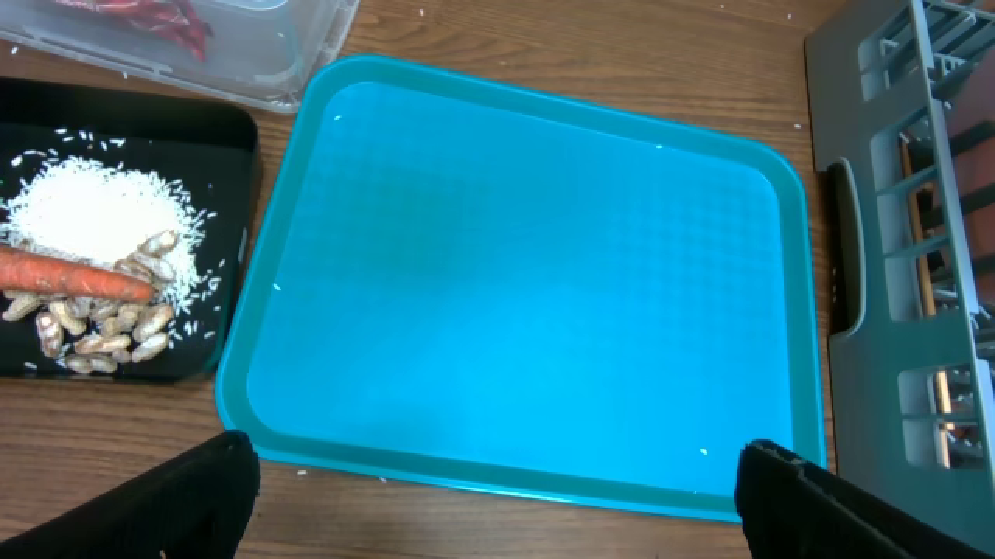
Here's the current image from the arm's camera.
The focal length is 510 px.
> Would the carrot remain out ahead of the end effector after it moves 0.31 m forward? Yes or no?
No
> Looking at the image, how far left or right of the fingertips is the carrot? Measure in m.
Just about 0.267 m left.
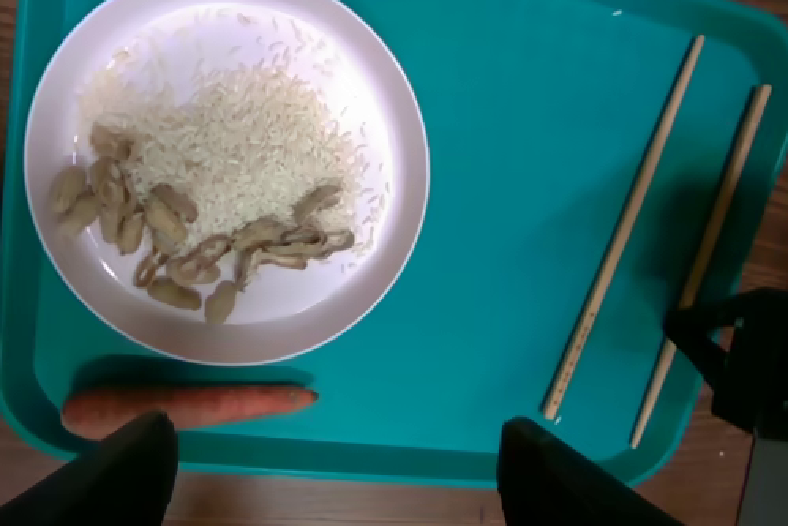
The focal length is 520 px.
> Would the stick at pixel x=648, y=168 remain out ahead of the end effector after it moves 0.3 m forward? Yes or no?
No
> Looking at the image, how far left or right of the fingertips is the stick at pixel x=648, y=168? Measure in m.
Just about 0.180 m right.
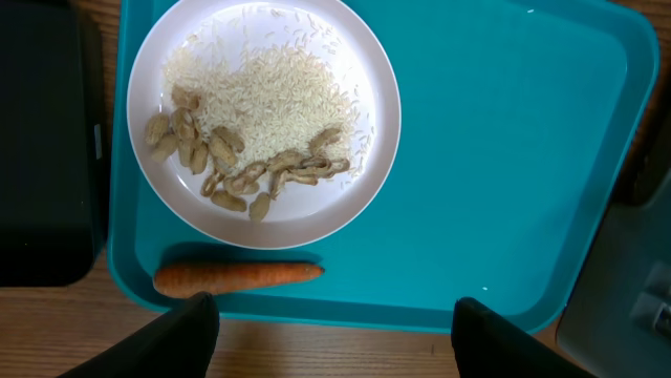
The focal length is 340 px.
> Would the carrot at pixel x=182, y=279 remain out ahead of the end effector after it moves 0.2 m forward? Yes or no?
No
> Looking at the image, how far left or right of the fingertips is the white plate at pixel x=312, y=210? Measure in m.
Just about 0.019 m left.
